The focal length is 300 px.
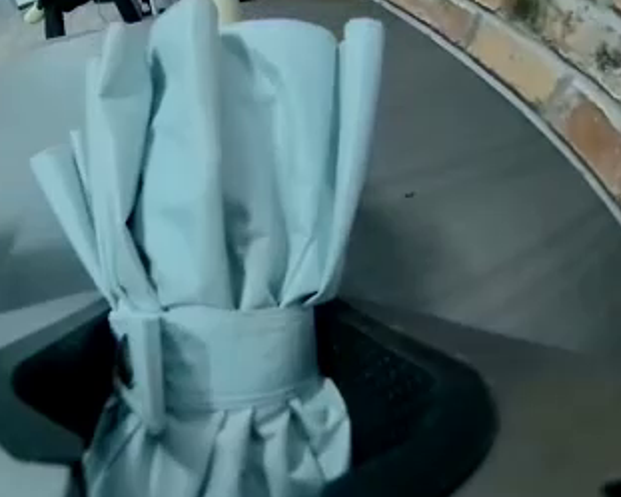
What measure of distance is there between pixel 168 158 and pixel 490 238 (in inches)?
8.68

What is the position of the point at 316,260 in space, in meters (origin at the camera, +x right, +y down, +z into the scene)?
(0.001, 0.003, 0.076)

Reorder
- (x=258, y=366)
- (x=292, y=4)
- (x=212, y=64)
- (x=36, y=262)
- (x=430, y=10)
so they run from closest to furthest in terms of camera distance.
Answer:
(x=212, y=64) → (x=258, y=366) → (x=36, y=262) → (x=430, y=10) → (x=292, y=4)

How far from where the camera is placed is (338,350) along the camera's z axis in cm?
8.5

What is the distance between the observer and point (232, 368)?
7.4 cm

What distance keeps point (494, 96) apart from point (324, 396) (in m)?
0.34

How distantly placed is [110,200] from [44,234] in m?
0.18

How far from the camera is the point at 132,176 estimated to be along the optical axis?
5.9 cm

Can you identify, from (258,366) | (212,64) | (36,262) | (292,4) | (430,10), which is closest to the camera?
(212,64)

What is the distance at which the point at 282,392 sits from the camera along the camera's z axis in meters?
0.08

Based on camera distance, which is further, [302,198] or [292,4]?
[292,4]

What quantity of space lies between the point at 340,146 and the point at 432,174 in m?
0.19

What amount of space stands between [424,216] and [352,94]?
0.553 feet

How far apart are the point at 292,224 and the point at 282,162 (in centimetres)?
1.5

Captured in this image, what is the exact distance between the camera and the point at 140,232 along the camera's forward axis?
64 millimetres

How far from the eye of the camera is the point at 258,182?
0.07 metres

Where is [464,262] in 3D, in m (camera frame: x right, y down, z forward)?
(0.100, 0.012, 0.204)

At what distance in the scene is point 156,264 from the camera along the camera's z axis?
0.214 ft

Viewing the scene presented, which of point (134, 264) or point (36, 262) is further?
point (36, 262)

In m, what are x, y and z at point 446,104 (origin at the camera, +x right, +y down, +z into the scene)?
(0.140, -0.130, 0.276)

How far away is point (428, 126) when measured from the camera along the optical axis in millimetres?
260

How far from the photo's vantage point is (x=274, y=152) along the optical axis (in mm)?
68

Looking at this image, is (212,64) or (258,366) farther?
(258,366)
